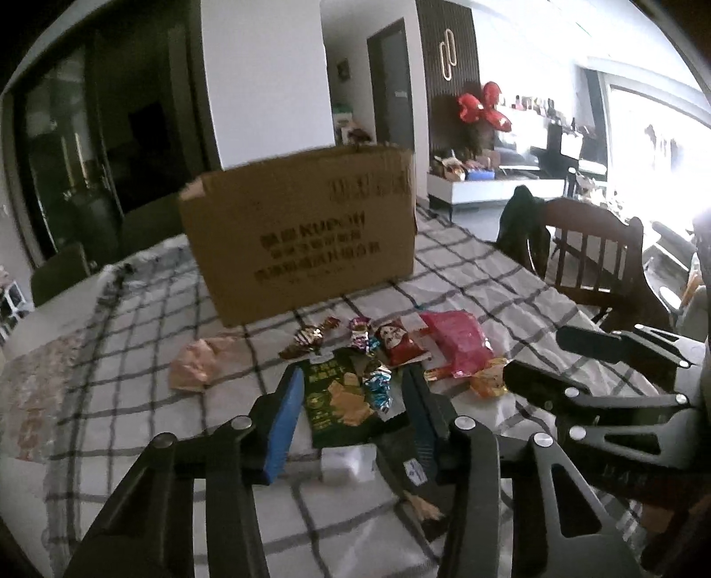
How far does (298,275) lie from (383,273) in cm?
9.7

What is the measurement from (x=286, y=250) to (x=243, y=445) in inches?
8.02

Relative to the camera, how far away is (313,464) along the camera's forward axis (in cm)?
15.3

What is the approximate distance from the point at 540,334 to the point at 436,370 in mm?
125

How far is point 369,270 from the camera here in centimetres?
29.9

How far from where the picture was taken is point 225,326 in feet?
0.901

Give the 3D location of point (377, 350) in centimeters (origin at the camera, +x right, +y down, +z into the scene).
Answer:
(2.1, 3.9, 22.3)

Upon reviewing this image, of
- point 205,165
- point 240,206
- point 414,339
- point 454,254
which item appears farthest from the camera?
point 205,165

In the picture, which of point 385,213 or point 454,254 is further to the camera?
point 454,254

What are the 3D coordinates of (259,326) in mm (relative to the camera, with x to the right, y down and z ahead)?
(-99, 26, 279)

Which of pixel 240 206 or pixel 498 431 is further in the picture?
pixel 240 206

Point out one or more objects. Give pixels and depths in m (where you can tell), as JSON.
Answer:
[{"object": "orange-yellow packet", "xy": [489, 378], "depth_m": 0.185}, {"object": "green packet", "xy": [338, 405], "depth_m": 0.189}, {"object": "pink bag", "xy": [458, 343], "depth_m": 0.205}, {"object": "crumpled pinkish wrapper", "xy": [200, 365], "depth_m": 0.204}, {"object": "patterned mat", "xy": [36, 391]}, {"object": "checked tablecloth", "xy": [133, 391], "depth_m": 0.212}]

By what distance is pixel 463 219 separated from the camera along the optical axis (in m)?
2.280

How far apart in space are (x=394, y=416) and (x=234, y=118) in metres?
1.395

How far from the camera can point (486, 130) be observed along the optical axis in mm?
1972

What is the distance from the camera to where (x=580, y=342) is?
0.135m

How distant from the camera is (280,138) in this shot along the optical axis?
1146mm

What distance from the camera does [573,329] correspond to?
0.139 metres
